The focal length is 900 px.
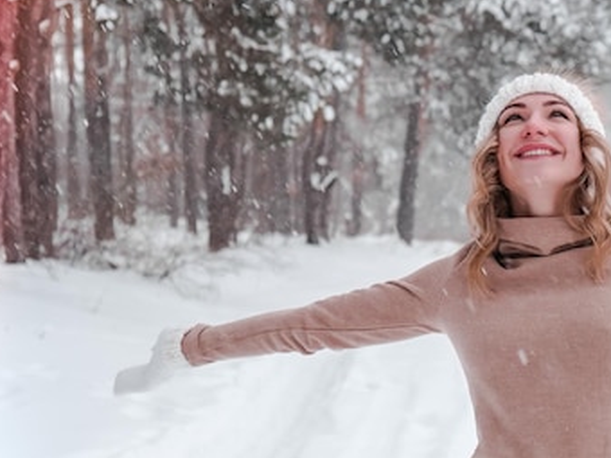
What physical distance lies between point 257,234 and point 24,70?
953cm

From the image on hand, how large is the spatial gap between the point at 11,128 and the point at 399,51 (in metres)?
7.16

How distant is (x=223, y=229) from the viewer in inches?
742

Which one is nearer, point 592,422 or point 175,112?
point 592,422

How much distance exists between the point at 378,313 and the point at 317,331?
19cm

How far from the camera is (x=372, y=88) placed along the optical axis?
31.9 metres

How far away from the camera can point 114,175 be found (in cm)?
2240

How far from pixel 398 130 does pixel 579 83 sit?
3509 centimetres

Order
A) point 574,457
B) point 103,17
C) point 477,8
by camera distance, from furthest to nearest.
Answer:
point 477,8 > point 103,17 > point 574,457

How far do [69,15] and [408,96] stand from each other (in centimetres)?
1188

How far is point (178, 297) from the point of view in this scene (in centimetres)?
1273

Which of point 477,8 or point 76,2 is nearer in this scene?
point 76,2

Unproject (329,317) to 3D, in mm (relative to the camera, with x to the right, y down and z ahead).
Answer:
(69, 248, 2534)

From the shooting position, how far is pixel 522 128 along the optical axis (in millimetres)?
2400

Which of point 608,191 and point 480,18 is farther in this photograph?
point 480,18

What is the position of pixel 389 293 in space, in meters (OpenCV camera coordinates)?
(0.23, 0.18, 2.48)

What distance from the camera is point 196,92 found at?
14753 millimetres

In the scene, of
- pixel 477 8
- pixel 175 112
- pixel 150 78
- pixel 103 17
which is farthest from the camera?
pixel 150 78

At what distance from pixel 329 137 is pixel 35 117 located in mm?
14890

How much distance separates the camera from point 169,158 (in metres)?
20.8

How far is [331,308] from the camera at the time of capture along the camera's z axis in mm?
2534

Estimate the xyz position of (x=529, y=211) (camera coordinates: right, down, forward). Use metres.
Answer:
(0.61, -0.05, 2.39)

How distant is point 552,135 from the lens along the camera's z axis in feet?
7.77
